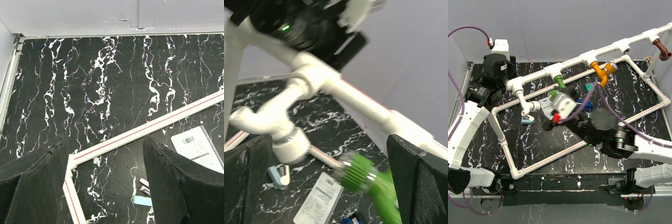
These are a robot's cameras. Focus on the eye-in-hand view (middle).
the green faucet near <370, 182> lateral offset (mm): right 40
